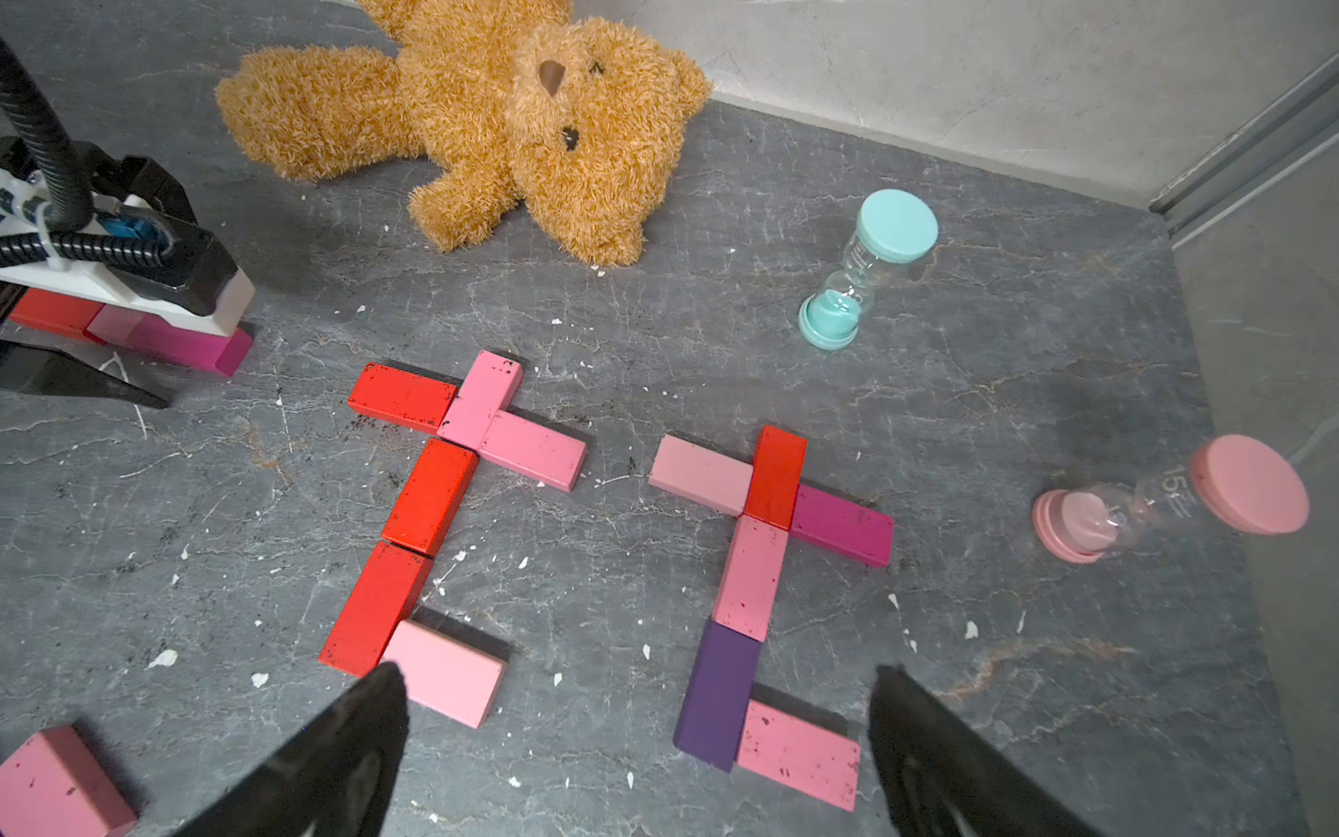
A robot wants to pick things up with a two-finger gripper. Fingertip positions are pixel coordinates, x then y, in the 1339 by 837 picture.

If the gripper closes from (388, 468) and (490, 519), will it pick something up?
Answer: Yes

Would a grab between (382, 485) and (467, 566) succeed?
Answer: Yes

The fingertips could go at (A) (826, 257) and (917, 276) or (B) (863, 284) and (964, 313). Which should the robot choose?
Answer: A

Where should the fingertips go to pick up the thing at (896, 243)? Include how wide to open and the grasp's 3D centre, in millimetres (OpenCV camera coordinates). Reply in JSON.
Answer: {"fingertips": [[827, 231], [919, 292]], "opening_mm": 65, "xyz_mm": [140, -91, 288]}

